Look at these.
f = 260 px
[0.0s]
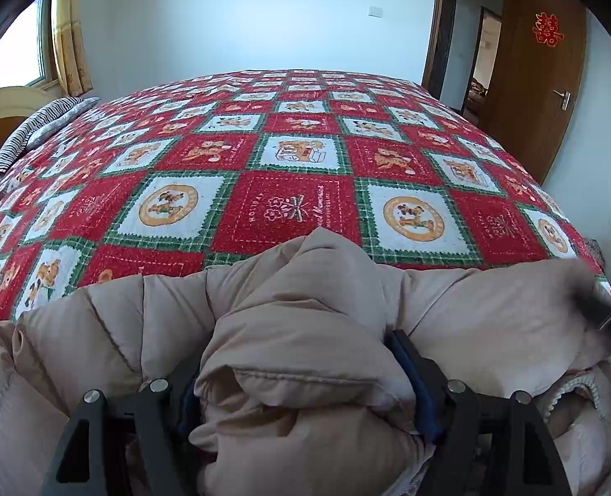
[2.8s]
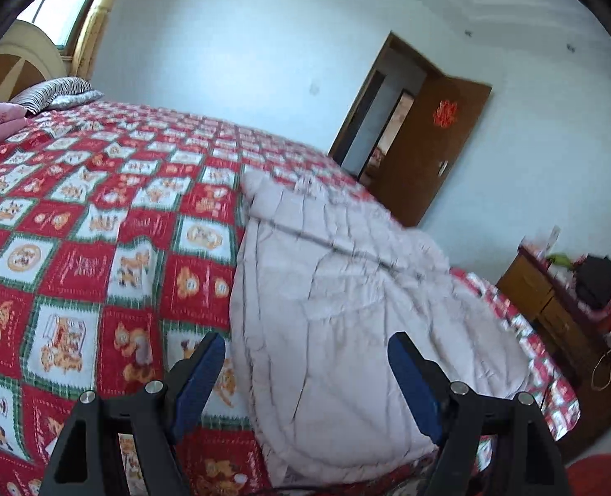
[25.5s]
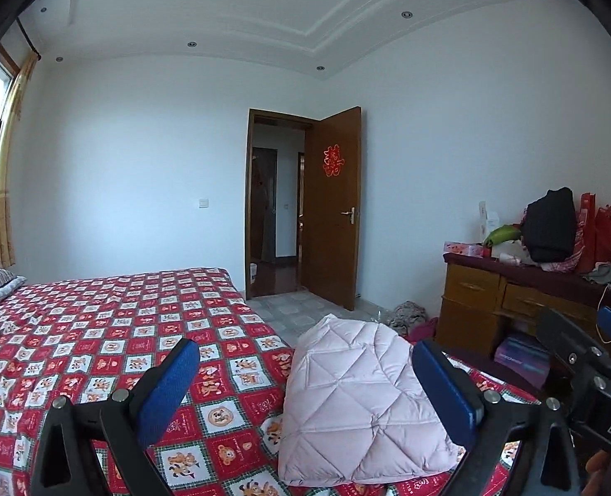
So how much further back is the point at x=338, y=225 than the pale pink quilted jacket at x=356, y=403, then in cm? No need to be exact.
Around 227 centimeters, I think.
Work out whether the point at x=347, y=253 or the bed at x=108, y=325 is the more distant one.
The point at x=347, y=253, I'd say.
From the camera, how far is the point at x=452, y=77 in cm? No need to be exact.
I'd estimate 134 centimeters.
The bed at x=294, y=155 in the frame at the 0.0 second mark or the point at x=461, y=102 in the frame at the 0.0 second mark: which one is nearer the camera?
It's the bed at x=294, y=155 in the frame at the 0.0 second mark.
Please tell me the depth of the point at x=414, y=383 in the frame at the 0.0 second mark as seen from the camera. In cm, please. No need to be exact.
Around 7 centimeters.
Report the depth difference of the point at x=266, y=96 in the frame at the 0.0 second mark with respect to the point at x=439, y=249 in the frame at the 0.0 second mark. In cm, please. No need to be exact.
by 28 centimeters
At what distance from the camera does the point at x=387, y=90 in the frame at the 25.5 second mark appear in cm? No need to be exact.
It's about 195 centimeters away.
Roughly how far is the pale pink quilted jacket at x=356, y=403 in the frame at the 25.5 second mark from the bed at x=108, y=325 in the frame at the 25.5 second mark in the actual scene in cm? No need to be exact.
Close to 86 centimeters.
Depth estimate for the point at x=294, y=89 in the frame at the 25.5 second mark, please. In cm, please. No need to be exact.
Depth: 267 centimeters.
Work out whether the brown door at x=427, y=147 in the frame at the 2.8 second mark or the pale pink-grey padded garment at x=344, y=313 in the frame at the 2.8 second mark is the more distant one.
The brown door sits farther back.
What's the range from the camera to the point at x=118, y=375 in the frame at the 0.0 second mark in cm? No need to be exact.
7 centimeters from the camera.
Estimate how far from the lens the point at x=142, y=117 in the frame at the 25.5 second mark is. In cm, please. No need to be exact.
About 189 centimeters from the camera.
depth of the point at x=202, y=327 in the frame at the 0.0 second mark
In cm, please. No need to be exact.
10 centimeters, roughly.
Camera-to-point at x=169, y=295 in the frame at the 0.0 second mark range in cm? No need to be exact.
The depth is 10 centimeters.
